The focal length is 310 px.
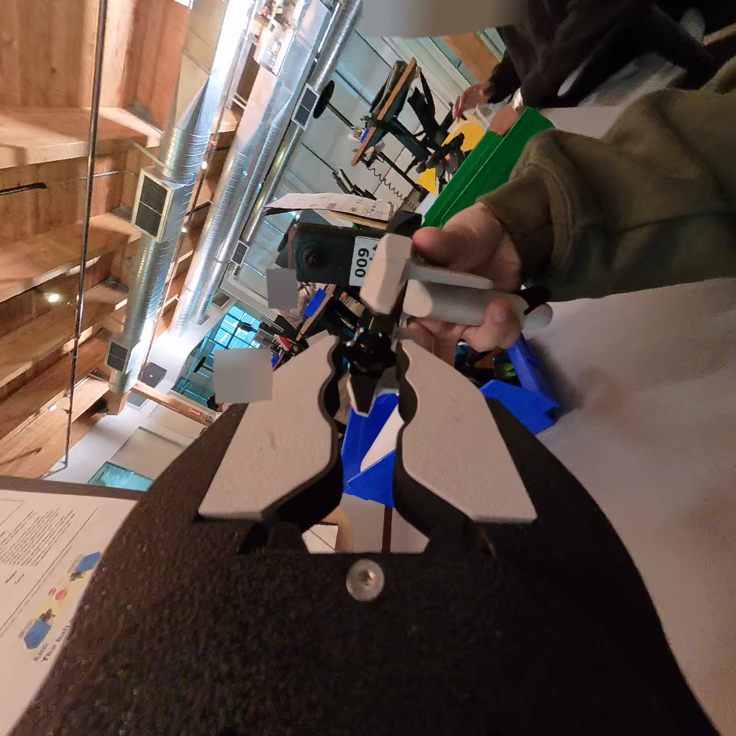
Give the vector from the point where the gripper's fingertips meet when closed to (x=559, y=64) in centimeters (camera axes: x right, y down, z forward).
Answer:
(44.7, -69.6, 57.6)

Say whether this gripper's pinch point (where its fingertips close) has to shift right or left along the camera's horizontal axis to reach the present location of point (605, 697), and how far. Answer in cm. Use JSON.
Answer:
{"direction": "right", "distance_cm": 3.0}

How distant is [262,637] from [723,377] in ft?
1.101

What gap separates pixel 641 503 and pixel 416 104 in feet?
10.363

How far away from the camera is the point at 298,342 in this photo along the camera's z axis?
3787 mm

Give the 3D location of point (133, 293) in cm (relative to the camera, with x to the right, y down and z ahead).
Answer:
(-318.7, -100.7, 419.2)

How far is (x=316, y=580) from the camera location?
49mm

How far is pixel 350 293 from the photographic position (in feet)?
11.014

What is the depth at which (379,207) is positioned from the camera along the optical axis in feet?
3.788

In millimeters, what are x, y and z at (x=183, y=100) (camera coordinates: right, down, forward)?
(-1693, -2447, 2826)

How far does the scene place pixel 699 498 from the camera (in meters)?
0.206

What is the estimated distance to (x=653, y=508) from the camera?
0.222 metres

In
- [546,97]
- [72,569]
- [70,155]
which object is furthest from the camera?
[70,155]

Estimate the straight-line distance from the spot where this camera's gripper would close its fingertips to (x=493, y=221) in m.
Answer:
0.143

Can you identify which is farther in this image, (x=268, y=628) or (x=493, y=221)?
(x=493, y=221)

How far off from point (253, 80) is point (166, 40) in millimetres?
2025

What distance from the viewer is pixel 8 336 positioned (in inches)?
141.19

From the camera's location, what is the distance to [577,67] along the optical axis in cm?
71.3

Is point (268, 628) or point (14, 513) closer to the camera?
point (268, 628)

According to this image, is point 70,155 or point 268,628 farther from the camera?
point 70,155

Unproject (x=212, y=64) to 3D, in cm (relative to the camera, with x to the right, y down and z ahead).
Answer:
(-134.6, -261.7, 266.7)

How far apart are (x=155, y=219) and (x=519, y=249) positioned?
14.109 ft

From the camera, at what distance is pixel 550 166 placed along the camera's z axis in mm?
206

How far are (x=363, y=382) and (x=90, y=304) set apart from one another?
5.818 metres

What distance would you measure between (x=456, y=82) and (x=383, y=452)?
6.215 meters

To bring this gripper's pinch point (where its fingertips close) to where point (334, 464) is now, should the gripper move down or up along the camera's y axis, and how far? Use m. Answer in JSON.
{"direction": "down", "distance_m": 0.033}

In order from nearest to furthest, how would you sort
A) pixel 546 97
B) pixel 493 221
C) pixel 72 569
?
pixel 493 221 → pixel 72 569 → pixel 546 97
